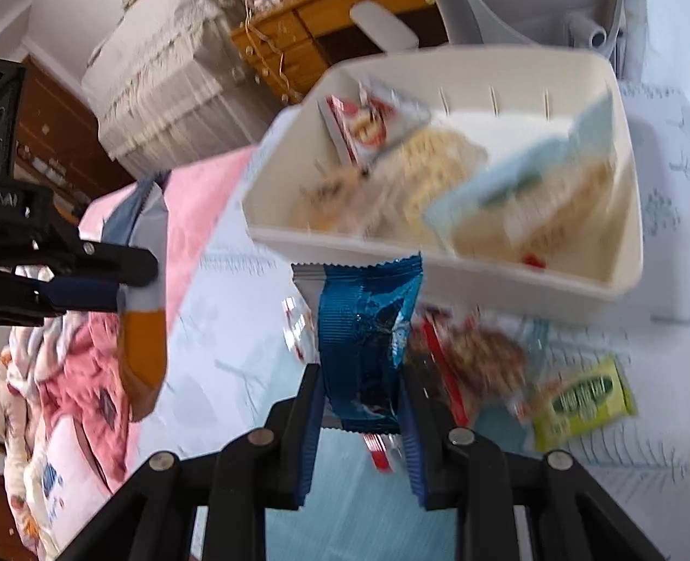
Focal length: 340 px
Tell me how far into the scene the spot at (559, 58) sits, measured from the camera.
That's 22.0 cm.
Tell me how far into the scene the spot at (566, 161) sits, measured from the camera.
That's 15.3 cm.
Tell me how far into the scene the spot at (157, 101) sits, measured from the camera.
That's 136.4 cm.
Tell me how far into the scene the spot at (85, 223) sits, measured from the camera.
That's 150.1 cm.
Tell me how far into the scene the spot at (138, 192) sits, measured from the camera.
That's 95.4 cm.
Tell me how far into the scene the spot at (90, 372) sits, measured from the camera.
That's 72.5 cm.
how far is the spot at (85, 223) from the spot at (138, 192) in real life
It's about 98.8 cm.
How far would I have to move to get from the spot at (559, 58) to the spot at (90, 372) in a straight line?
They're about 117.0 cm apart.
